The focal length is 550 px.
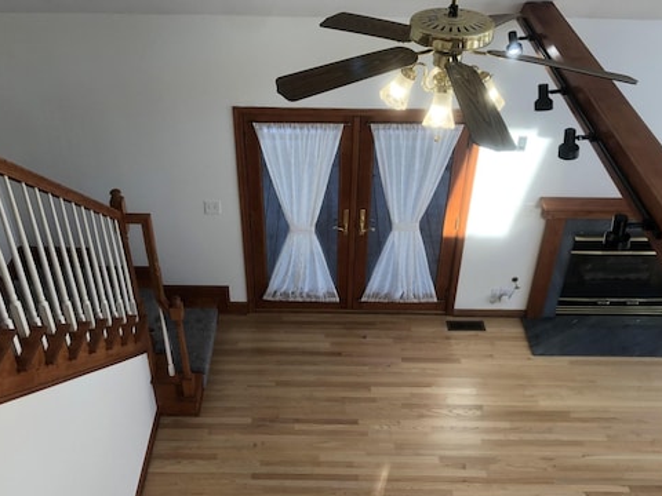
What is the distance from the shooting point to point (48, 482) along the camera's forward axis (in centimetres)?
246

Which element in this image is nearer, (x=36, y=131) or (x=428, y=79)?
(x=428, y=79)

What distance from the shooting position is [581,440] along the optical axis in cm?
419

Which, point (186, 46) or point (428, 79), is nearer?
point (428, 79)

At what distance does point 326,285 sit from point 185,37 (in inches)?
98.4

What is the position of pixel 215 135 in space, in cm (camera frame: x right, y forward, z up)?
(-93, 448, 90)

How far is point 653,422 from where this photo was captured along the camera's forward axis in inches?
172

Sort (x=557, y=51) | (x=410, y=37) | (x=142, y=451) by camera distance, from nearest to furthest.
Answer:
(x=410, y=37) → (x=557, y=51) → (x=142, y=451)

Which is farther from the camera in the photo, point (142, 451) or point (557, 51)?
point (142, 451)

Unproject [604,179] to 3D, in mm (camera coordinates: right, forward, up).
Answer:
(2295, 4690, 568)

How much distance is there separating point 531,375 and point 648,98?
240 centimetres

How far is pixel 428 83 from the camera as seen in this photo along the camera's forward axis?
195cm

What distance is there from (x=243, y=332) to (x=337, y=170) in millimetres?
1760

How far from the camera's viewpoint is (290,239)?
505 centimetres

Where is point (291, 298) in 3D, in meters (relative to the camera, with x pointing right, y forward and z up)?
(-0.39, 5.38, -0.50)

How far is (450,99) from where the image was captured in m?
1.93

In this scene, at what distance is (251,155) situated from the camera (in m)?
4.62

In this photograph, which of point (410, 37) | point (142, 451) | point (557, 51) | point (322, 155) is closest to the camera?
point (410, 37)

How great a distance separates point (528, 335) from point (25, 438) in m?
4.31

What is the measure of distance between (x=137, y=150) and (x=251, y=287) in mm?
1602

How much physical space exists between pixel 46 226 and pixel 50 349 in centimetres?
58

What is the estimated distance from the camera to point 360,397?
177 inches

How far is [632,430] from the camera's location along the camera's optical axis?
4.29m
